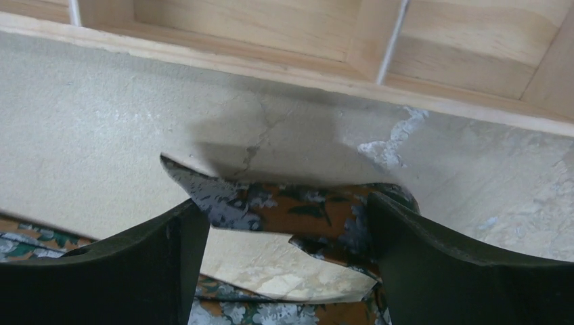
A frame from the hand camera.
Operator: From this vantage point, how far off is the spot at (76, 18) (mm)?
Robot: 94
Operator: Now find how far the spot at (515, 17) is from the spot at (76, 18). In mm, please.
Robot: 195
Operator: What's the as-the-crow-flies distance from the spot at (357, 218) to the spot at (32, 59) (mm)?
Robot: 184
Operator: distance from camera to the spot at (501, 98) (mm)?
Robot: 167
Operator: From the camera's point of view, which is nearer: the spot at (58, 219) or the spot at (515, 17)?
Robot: spot at (515, 17)
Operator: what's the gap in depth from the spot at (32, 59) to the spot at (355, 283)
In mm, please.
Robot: 101
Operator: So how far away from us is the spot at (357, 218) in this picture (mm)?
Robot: 160
